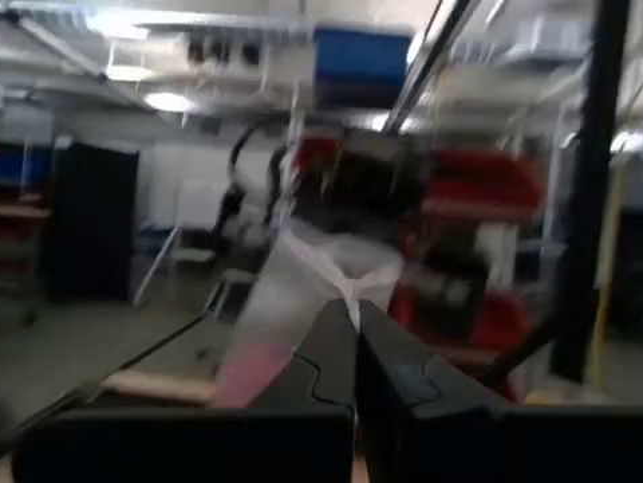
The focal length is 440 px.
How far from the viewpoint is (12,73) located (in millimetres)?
4641

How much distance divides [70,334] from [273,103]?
3069mm

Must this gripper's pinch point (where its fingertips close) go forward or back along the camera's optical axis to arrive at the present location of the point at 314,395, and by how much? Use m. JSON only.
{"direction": "back", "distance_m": 0.049}

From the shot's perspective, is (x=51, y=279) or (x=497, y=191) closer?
(x=497, y=191)

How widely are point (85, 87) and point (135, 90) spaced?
581 mm

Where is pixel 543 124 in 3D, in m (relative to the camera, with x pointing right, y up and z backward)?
(1.809, 0.957, -3.555)

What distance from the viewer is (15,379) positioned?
2.485 m

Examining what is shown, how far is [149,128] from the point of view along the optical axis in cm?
494.9

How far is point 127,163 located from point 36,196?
906mm

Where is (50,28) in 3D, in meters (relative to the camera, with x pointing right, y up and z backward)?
(-2.477, 1.939, -3.896)

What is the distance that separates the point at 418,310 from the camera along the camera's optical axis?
29.0 centimetres

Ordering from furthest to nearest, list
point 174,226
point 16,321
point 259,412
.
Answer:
point 174,226 > point 16,321 > point 259,412

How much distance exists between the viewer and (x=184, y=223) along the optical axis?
484.0 cm

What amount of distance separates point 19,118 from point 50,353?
333.8 centimetres

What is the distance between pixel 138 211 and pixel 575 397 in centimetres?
491.6

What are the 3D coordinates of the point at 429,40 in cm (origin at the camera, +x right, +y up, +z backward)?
(59.8, 111.2, -241.6)

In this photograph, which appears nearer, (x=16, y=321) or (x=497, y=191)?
(x=497, y=191)

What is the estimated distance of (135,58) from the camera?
430.2cm

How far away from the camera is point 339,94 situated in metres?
2.116

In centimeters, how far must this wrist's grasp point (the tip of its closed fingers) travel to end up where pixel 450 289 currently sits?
19.1

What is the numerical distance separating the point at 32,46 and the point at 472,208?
452.5cm

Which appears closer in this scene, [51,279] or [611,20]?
[611,20]

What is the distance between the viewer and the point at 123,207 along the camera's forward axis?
441.8 cm

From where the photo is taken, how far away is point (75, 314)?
3983mm

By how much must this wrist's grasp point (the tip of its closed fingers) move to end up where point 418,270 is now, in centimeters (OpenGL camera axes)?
(5.7, 0.1, -18.2)

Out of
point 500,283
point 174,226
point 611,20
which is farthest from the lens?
point 174,226

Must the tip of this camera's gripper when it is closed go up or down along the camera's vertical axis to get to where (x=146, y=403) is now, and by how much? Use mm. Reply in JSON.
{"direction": "down", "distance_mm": 243}
